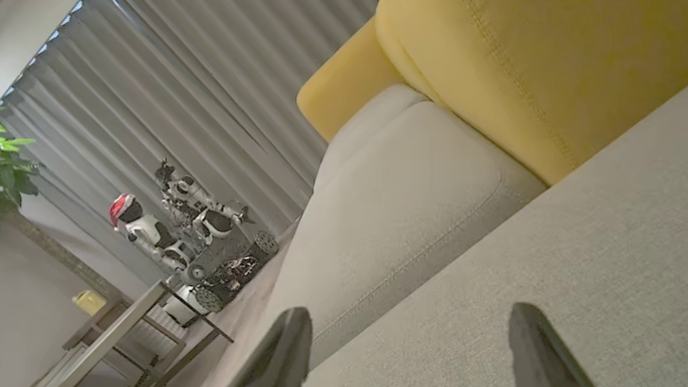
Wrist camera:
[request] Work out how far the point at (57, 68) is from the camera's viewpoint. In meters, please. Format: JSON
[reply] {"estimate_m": 3.93}
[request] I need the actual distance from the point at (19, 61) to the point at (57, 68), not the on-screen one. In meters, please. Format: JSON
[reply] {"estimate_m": 0.25}
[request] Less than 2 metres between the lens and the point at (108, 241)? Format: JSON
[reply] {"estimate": false}
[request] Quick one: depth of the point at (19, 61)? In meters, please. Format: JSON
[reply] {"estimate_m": 3.91}
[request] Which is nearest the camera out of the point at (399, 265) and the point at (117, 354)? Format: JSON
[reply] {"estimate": "point at (399, 265)"}
